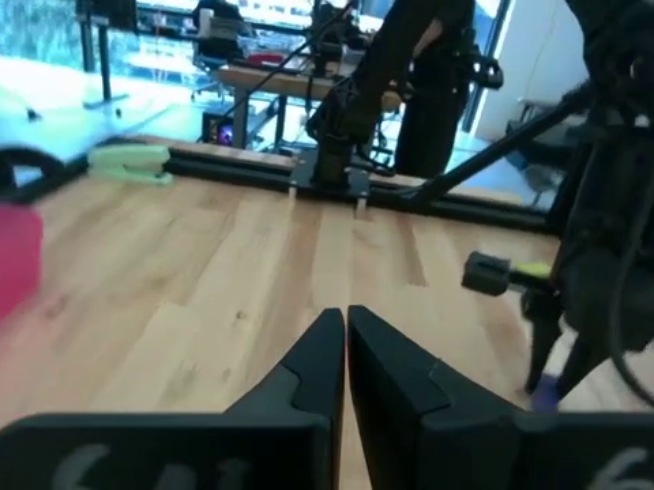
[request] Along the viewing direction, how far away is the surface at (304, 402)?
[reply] 0.061 m from the camera.
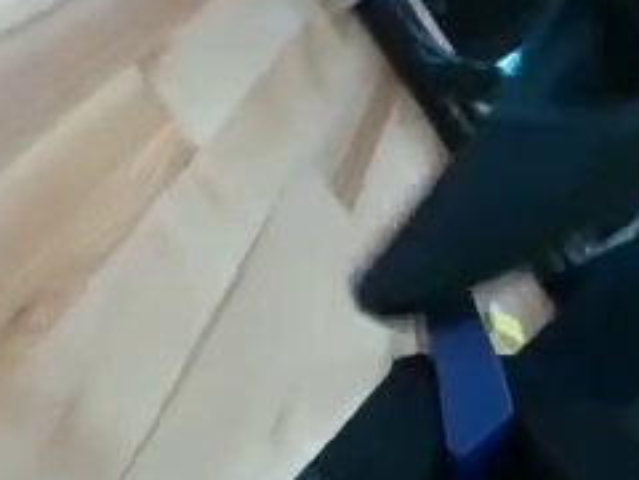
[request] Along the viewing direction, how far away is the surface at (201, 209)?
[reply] 0.351 m from the camera.
